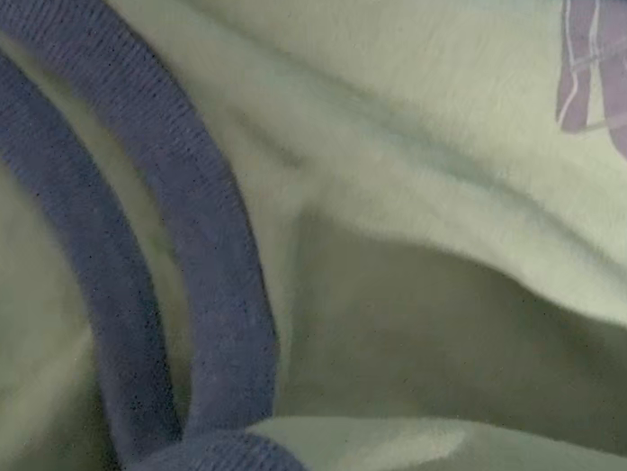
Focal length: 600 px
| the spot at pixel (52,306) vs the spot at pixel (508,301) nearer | the spot at pixel (52,306) |
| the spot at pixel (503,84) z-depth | 16 centimeters |
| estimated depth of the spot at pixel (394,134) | 15 centimeters |
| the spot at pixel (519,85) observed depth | 16 centimeters |
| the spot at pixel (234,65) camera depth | 14 centimeters |
